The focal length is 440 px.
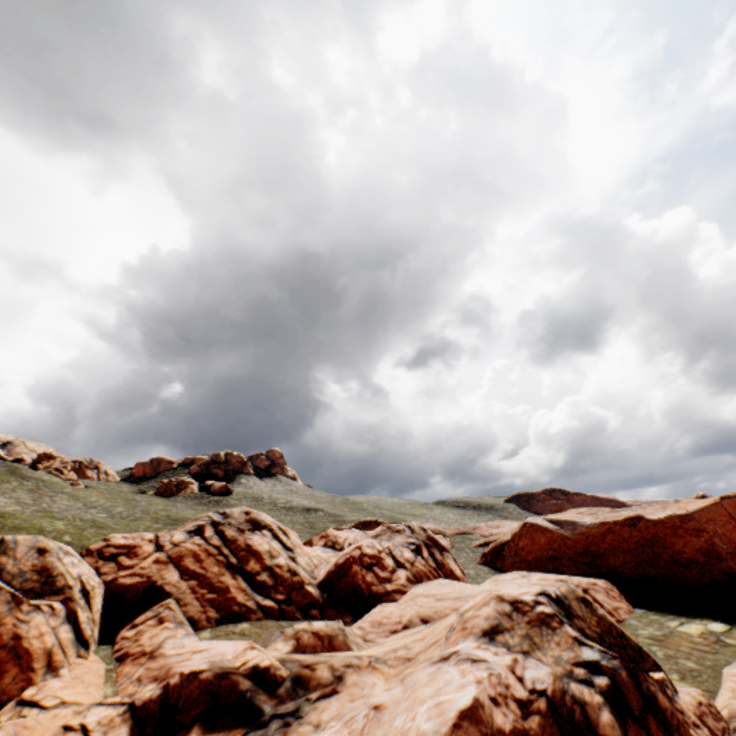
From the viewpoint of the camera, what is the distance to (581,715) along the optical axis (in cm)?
1261

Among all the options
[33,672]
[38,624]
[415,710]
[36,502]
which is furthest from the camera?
[36,502]

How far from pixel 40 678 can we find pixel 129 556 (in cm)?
1157

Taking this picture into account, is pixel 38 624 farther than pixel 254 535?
No

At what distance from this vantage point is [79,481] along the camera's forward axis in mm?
69812

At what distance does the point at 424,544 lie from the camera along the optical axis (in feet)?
129

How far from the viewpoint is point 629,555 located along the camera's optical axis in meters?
43.9

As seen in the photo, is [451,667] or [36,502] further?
[36,502]

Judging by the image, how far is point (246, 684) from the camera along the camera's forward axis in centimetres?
1801

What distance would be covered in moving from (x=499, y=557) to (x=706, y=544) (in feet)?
66.8

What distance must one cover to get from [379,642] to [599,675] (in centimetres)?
1553

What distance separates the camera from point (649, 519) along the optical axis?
42868 mm

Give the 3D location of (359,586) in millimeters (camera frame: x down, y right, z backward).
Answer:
(16871, -471, -33424)

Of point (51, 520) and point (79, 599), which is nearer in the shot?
point (79, 599)

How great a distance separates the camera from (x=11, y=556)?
2432cm

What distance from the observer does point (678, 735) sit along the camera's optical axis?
13.7m

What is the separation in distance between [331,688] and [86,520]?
153 feet

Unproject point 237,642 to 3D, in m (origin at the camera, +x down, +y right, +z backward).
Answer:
(13.63, -6.29, -21.94)

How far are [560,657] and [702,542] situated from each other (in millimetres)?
37581

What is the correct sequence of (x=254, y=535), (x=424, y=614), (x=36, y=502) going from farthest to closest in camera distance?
(x=36, y=502) > (x=254, y=535) > (x=424, y=614)

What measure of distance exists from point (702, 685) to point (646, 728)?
15.2 metres

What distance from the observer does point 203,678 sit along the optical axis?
18.0m

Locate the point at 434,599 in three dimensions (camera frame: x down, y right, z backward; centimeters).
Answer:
(1650, 483, -3054)
